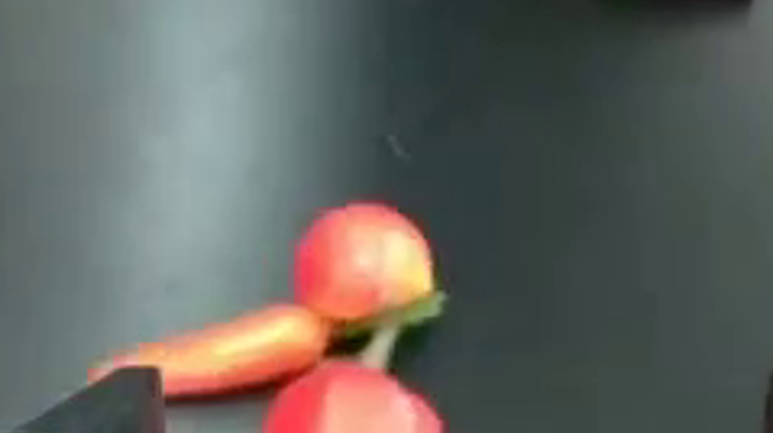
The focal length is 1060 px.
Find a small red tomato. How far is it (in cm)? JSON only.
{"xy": [367, 263], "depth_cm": 24.6}
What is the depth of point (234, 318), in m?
0.26
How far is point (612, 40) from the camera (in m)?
0.34
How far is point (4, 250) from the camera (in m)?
0.27
